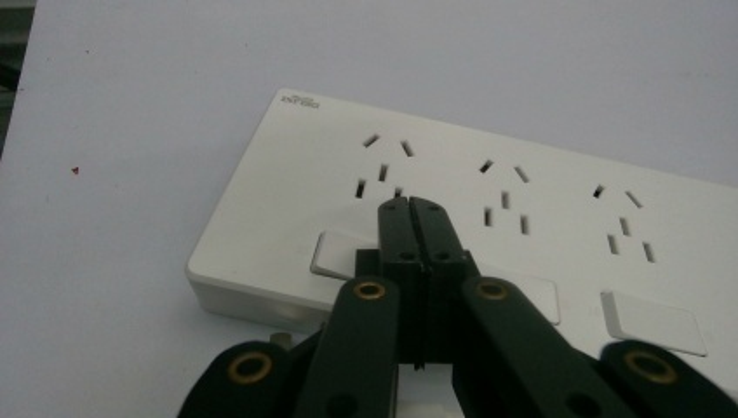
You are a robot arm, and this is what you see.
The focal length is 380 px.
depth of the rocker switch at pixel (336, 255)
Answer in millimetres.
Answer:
The camera is 111 mm from the rocker switch at pixel (336, 255).
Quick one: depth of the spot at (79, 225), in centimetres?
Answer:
Around 13 cm.
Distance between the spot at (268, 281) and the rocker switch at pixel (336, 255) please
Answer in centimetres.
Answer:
That's roughly 2 cm.
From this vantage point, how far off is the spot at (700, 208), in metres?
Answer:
About 0.14 m from the camera.
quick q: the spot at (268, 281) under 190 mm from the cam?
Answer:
yes
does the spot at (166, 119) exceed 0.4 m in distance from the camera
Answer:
no
